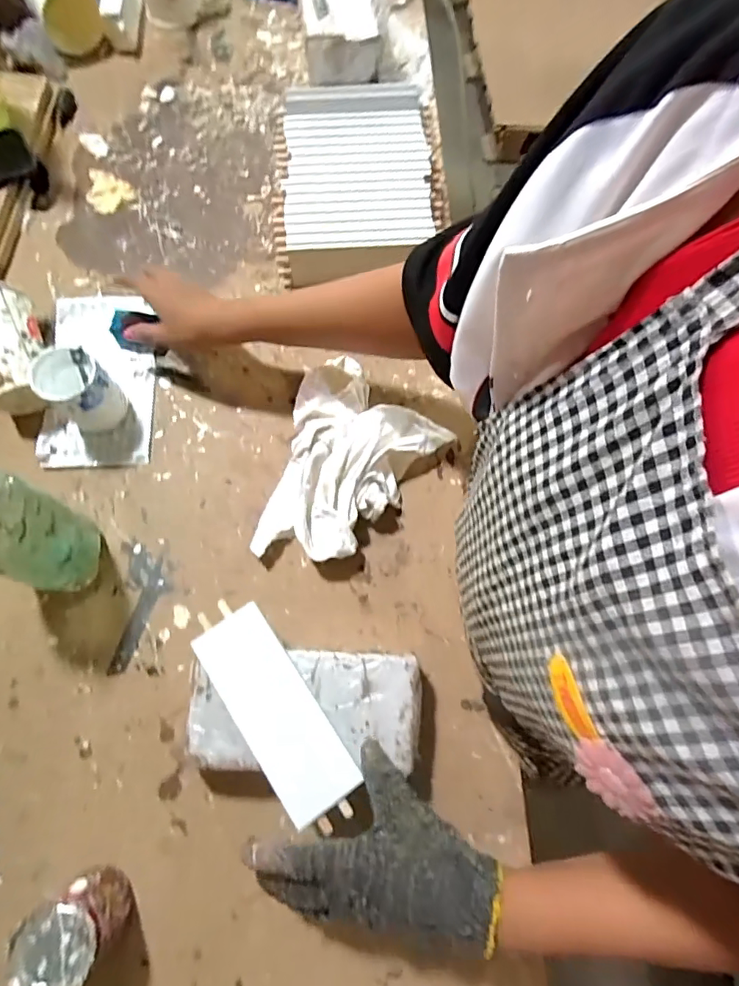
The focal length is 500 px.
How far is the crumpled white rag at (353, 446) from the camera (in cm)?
54.3
